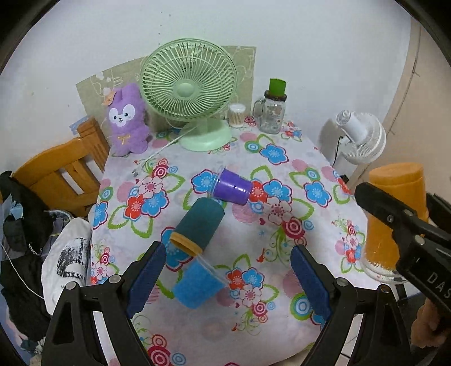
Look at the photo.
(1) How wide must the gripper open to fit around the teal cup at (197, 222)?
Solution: ~6.5 cm
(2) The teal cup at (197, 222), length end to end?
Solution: ~11.9 cm
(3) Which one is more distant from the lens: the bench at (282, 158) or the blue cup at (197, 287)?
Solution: the bench
